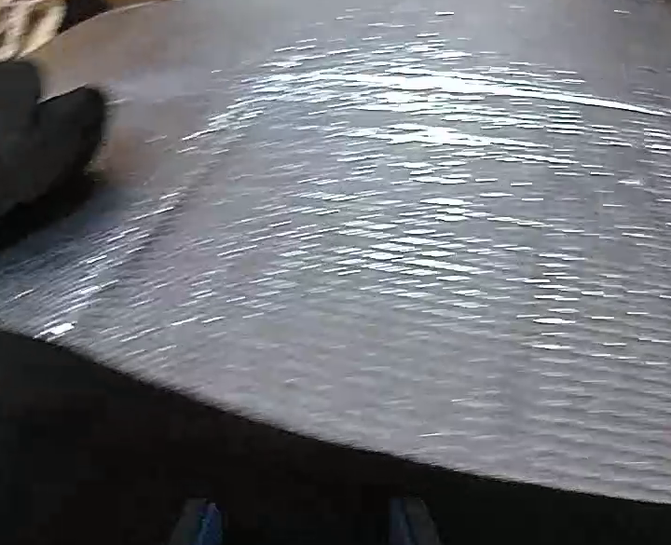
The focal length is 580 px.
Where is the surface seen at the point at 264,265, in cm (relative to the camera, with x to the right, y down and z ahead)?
(-2.4, -0.2, 19.4)

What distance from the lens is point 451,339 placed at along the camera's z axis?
6.22 inches

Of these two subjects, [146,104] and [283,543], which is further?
[146,104]

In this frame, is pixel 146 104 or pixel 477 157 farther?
pixel 146 104

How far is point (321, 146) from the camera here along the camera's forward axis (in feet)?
0.82

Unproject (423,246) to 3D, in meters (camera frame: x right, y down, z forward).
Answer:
(0.029, -0.009, 0.190)

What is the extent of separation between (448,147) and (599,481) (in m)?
0.16

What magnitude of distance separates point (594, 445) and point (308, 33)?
348mm

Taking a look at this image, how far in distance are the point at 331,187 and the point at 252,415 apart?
107 mm

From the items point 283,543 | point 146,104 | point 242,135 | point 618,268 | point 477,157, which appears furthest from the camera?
point 146,104

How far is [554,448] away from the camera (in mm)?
127

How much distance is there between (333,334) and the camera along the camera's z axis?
0.543 ft

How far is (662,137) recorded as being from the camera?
9.17 inches

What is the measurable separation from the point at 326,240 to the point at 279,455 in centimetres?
8.5

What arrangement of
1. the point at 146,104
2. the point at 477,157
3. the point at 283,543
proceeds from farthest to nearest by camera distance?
the point at 146,104 → the point at 477,157 → the point at 283,543

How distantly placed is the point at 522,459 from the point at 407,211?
105 millimetres

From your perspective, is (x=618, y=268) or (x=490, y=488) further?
(x=618, y=268)

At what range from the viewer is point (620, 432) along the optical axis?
12.8cm

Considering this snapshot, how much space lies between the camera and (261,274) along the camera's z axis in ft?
0.62

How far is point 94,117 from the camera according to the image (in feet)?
0.83

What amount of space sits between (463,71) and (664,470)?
0.795 feet

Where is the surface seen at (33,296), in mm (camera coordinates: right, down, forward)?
(-118, 6, 204)

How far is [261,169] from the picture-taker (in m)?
0.24
